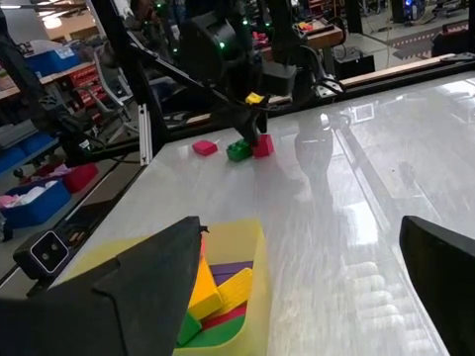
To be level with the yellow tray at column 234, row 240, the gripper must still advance 7 inches.
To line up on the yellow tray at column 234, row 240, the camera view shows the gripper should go down.
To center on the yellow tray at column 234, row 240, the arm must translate left.
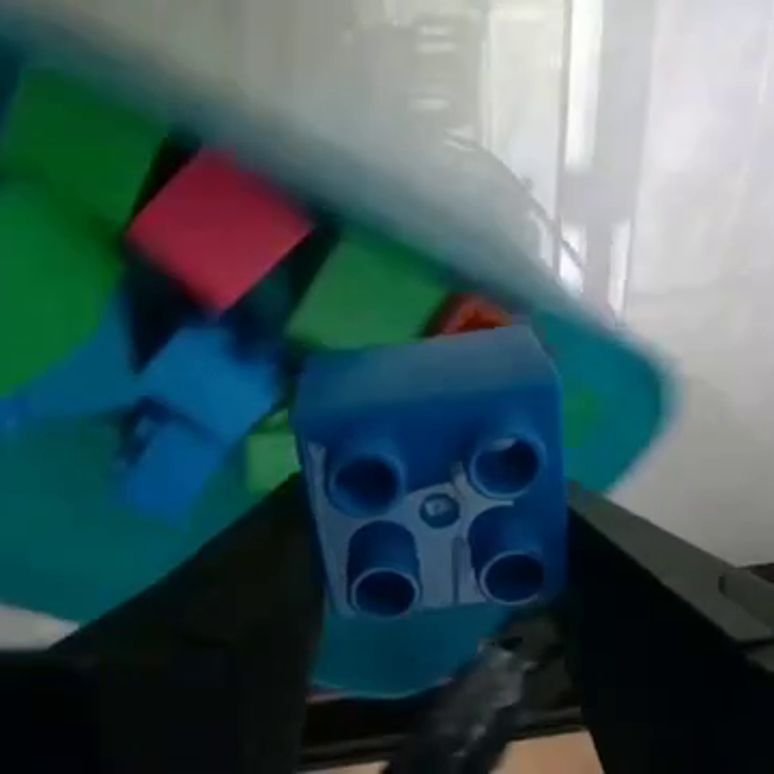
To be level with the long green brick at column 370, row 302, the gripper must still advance 3 inches.
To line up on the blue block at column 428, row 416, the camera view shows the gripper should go up.
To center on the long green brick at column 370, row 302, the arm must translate left.
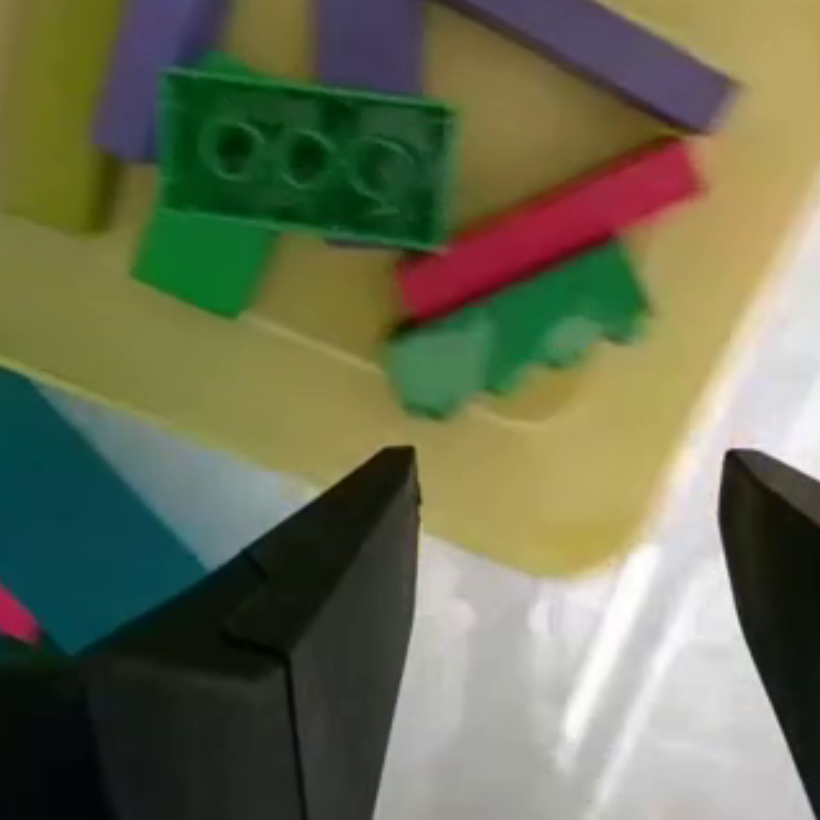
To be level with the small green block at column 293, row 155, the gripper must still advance 4 inches.
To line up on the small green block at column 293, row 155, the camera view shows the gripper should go up.
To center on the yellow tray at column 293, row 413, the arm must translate left.
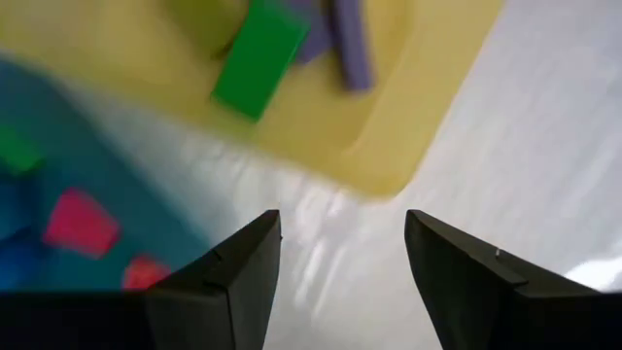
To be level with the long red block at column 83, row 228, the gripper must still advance 2 inches.
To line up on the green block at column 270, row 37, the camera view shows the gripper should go up.
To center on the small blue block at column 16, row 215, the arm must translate left.
